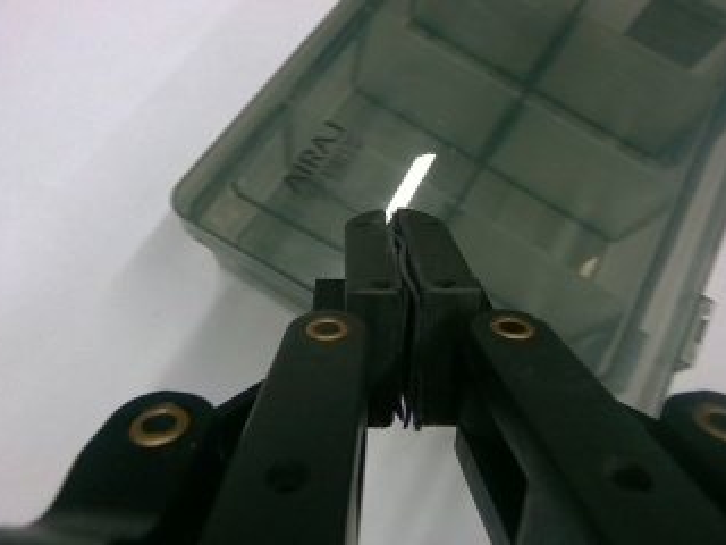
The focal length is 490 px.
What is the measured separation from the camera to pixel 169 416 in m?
0.063

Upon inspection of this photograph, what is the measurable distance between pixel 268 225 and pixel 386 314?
7.5 centimetres

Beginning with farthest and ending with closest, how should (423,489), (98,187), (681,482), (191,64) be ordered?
(191,64)
(98,187)
(423,489)
(681,482)

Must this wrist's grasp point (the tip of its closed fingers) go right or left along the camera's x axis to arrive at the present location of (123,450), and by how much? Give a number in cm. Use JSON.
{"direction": "left", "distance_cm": 3.1}

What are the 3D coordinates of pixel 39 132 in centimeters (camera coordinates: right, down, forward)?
(-12.6, -5.5, 18.9)

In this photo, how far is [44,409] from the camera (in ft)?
0.521

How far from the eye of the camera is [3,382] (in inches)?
6.28

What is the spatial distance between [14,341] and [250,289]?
8.0 centimetres

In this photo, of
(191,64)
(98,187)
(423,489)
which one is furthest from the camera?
(191,64)

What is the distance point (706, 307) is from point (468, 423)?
162mm

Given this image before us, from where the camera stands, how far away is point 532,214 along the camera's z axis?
19.2 centimetres

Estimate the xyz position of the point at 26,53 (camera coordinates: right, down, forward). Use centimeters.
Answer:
(-13.9, -9.0, 20.0)

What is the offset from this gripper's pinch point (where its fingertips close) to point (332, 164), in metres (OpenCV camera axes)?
(-0.014, -0.033, 0.066)

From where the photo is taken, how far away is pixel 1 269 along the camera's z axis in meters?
0.171

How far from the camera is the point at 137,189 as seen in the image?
187 millimetres

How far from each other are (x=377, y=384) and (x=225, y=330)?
0.330 ft

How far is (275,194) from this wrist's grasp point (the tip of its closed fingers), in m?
0.061

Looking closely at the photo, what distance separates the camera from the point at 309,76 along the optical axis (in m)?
0.162

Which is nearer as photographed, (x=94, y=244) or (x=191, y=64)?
(x=94, y=244)

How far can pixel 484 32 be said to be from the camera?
196 mm

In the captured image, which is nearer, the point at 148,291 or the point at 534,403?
the point at 534,403

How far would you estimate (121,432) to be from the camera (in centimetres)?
6.0

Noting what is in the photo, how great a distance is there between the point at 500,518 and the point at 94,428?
14.0 centimetres

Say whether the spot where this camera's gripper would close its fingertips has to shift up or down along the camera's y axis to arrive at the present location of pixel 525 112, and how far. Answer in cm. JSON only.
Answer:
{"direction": "up", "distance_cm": 5.8}

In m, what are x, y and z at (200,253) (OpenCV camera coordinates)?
(-0.060, -0.007, 0.182)

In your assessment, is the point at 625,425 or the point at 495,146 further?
the point at 495,146

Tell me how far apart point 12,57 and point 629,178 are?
9.87 inches
